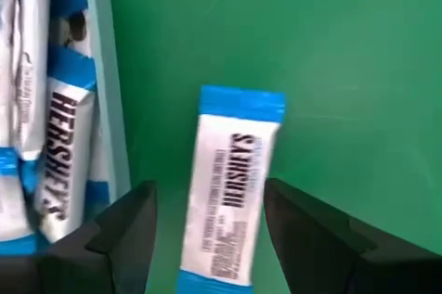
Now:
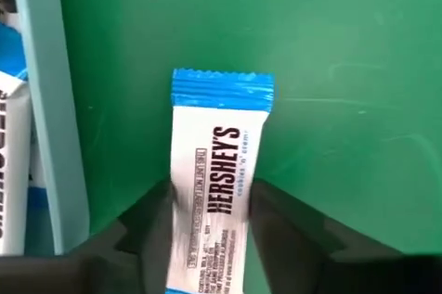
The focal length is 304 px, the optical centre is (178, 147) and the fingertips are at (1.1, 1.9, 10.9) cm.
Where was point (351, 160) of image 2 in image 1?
[351, 167]
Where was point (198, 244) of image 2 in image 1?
[212, 232]
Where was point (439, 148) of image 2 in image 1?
[427, 157]
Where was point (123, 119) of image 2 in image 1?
[159, 124]
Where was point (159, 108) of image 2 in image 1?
[189, 116]
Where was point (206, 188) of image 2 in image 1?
[222, 184]
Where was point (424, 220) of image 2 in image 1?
[417, 219]
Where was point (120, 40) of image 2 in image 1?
[160, 62]
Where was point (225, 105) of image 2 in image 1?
[243, 116]
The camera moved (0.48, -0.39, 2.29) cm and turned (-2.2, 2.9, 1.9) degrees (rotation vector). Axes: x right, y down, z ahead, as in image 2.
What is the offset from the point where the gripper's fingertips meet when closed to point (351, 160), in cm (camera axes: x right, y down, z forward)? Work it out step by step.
Same point in image 1: (351, 167)
Lens distortion: small
With the camera's turn undone = (351, 167) rotated by (2.2, -2.9, -1.9) degrees = (331, 150)
Shift in x = 331 − 351 = -20 px
Pixels from centre = 331 − 178 = 153 px
Depth = (focal length × move right − pixels from centre × move ahead) / shift = (304 × 0.48 − 153 × 2.29) / (-20) = (145.92 − 350.37) / (-20) = -204.45 / (-20) = 10.2 cm
Right of the camera = (x − centre x) × depth / focal length = (351 − 178) × 10.2 / 304 = 5.8 cm
Down from the camera = (y − centre y) × depth / focal length = (160 − 147) × 10.2 / 304 = 0.4 cm
Offset = (right, down, depth) − fingertips = (5.8, 0.4, 10.2) − (1.1, 1.9, 10.9) = (4.7, -1.5, -0.7) cm
Between the fingers? maybe
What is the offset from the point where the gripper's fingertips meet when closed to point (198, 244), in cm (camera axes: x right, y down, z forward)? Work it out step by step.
Same point in image 1: (212, 232)
Lens distortion: small
With the camera's turn undone = (212, 232) rotated by (2.2, -2.9, -1.9) degrees = (199, 218)
Shift in y = 218 − 244 = -26 px
Pixels from centre = 218 − 147 = 71 px
Depth = (focal length × move down − pixels from centre × move ahead) / shift = (304 × (-0.39) − 71 × 2.29) / (-26) = (-118.56 − 162.59) / (-26) = -281.15 / (-26) = 10.8 cm
Right of the camera = (x − centre x) × depth / focal length = (198 − 178) × 10.8 / 304 = 0.7 cm
Down from the camera = (y − centre y) × depth / focal length = (244 − 147) × 10.8 / 304 = 3.4 cm
Offset = (right, down, depth) − fingertips = (0.7, 3.4, 10.8) − (1.1, 1.9, 10.9) = (-0.4, 1.5, -0.1) cm
Between the fingers? maybe
